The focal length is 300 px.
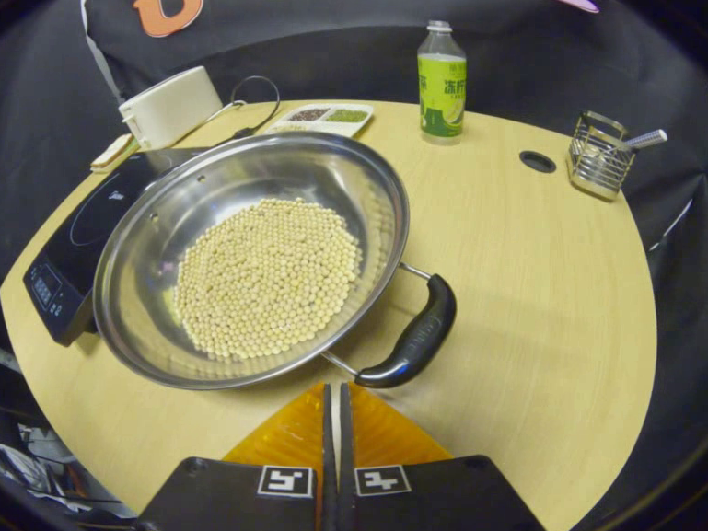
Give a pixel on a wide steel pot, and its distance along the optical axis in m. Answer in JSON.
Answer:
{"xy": [200, 201], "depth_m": 0.268}

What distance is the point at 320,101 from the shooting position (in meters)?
0.53

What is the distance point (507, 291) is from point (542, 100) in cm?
52.8

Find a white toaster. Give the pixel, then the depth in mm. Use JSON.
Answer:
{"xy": [168, 104], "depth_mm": 436}

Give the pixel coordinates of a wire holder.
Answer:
(600, 159)

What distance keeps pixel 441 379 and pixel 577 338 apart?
0.428 ft

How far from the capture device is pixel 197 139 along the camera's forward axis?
505 millimetres

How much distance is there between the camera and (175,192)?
252 millimetres

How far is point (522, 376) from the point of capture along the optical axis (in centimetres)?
18.3

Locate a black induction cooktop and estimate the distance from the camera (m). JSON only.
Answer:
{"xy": [94, 228], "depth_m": 0.285}

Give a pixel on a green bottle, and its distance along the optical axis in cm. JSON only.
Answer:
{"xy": [442, 81], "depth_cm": 28.7}

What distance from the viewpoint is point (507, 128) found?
405 millimetres

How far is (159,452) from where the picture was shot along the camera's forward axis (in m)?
0.16

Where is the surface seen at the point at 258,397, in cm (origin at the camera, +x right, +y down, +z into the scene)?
(-7.3, 11.6, 20.0)

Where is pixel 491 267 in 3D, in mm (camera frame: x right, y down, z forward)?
(124, 1, 246)

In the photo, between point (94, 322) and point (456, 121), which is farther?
point (456, 121)

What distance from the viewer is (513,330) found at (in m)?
0.21

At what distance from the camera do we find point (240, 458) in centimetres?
7.1

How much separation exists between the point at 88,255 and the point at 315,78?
0.62 metres

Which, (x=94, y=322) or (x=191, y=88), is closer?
(x=94, y=322)

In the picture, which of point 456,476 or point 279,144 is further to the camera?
point 279,144

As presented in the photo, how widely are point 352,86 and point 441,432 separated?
2.341 feet
